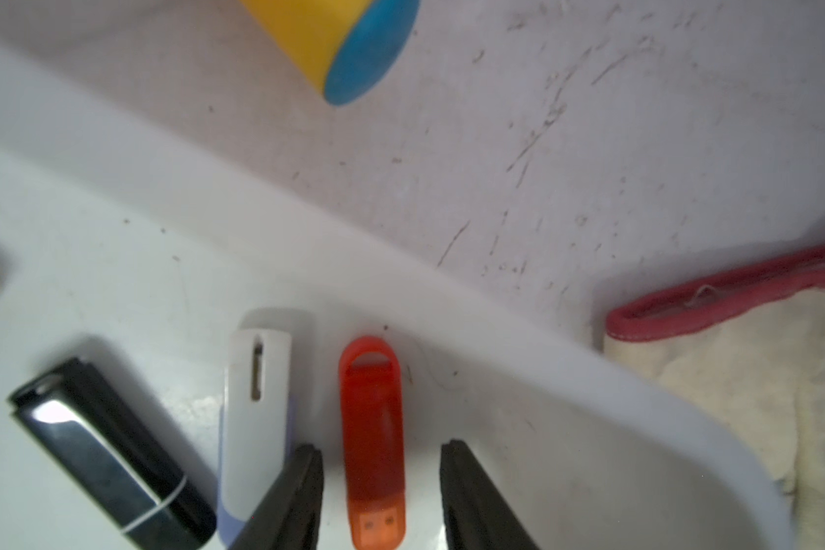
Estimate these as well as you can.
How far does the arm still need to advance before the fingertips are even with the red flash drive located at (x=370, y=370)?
0.9 cm
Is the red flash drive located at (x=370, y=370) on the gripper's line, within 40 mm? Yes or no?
yes
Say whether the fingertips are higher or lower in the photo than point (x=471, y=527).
higher
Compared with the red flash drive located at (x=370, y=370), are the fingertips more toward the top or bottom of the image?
bottom
